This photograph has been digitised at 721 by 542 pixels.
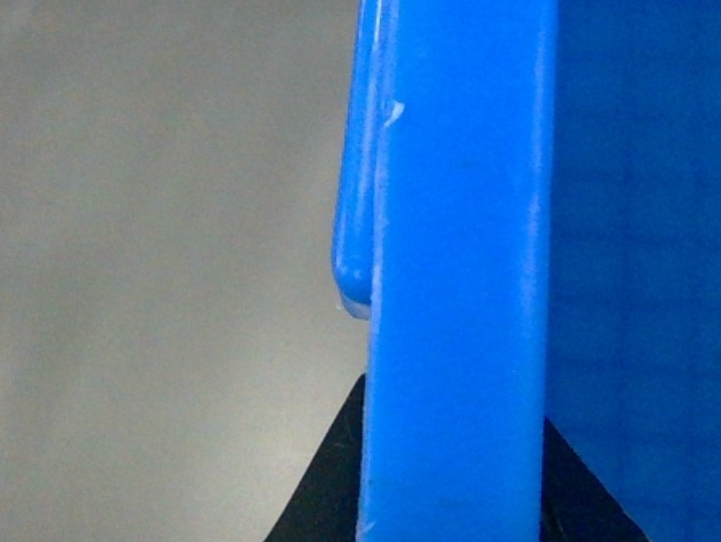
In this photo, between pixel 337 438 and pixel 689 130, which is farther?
pixel 689 130

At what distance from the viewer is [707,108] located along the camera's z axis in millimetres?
205

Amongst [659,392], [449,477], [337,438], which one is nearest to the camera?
[449,477]

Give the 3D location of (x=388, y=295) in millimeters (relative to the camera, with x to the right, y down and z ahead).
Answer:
(3, 2, 62)

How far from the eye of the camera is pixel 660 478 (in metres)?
0.196

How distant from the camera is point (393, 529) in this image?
0.059m

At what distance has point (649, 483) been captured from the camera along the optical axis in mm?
196

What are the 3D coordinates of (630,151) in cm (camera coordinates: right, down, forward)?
(8.7, -3.9, 20.7)

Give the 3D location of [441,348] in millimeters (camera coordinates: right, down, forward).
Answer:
(8, 7, 61)

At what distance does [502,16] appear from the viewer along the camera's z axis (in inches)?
2.51

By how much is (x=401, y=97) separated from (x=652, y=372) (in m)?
0.169

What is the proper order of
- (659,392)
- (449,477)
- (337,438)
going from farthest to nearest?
1. (659,392)
2. (337,438)
3. (449,477)

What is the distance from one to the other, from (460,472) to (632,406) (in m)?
0.160

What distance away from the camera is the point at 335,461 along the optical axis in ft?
0.263

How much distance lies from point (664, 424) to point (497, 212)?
0.545 ft

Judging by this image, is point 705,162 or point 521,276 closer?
point 521,276

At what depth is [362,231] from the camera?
2.86 inches

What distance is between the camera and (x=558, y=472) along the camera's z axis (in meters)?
0.078

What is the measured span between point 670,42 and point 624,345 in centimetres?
10.1

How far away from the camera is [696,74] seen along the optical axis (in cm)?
20.7

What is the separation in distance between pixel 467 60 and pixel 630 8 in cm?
18.1

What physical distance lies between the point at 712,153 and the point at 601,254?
4.8cm

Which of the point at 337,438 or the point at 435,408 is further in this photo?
the point at 337,438
